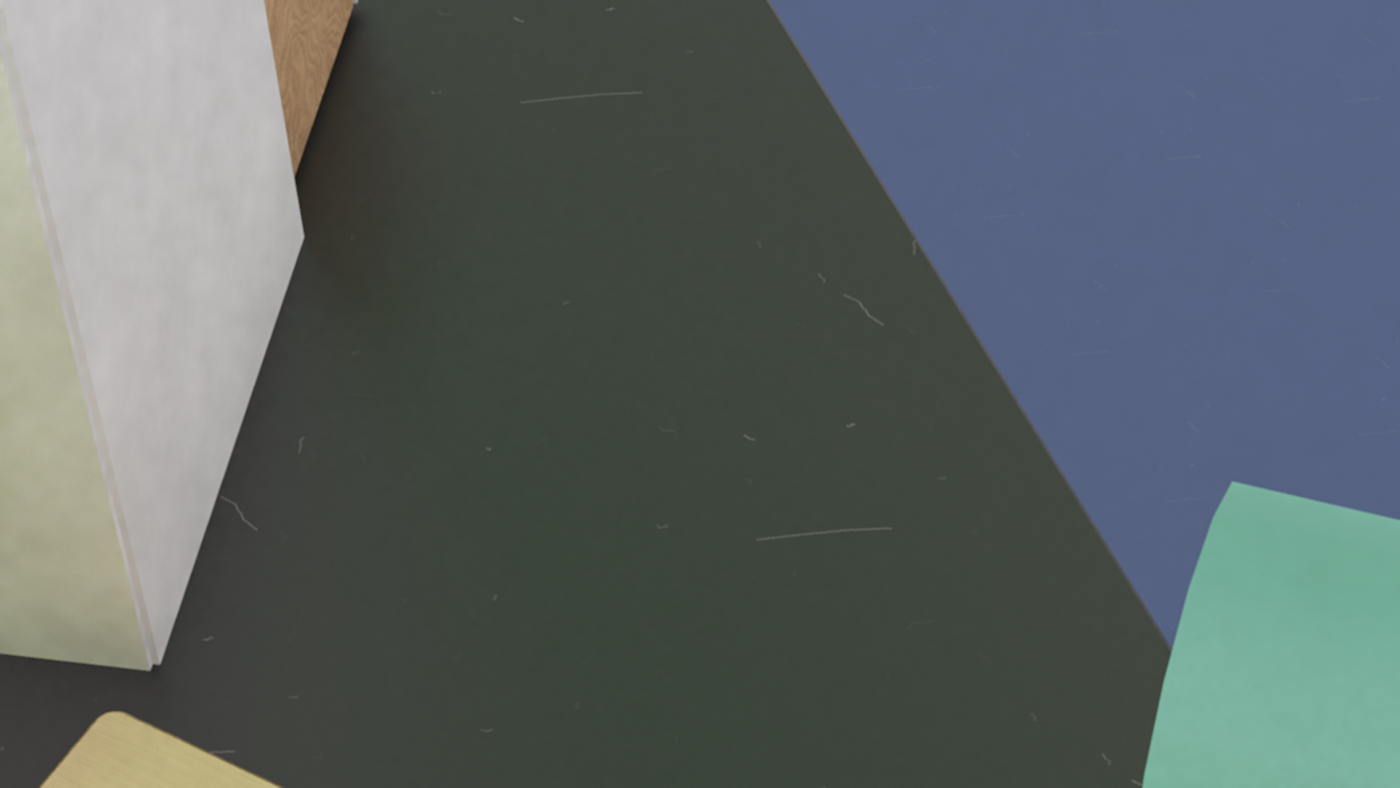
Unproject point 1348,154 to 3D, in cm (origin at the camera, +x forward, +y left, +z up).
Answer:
(303.4, -50.9, 18.8)

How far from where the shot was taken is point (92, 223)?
1.406 metres

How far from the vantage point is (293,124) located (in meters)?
1.715

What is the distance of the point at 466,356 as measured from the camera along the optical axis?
1657mm

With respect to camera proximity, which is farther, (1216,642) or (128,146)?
(128,146)

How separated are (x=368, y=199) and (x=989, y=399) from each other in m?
0.299

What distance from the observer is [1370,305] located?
9.599 feet

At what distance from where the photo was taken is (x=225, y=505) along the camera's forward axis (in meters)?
1.607

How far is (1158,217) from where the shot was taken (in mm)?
2997

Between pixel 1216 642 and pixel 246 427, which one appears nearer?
pixel 1216 642

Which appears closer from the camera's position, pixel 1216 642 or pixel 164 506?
pixel 1216 642

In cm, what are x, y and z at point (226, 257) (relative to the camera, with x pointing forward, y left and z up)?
(158.8, 19.4, 5.6)

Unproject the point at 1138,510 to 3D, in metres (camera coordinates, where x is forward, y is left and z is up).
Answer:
(2.801, -0.318, -0.084)

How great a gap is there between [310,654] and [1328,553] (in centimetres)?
67.4

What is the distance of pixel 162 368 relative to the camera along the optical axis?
151.3 centimetres

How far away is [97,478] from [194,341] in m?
0.108

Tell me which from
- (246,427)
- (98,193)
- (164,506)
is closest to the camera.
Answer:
(98,193)

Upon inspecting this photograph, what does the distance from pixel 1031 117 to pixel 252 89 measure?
1.545 meters

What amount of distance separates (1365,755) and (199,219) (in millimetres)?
724

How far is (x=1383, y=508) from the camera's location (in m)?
2.793

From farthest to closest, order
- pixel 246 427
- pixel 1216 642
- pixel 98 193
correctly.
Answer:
pixel 246 427 > pixel 98 193 > pixel 1216 642

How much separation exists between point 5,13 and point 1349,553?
540 millimetres

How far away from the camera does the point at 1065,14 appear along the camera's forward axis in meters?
3.155
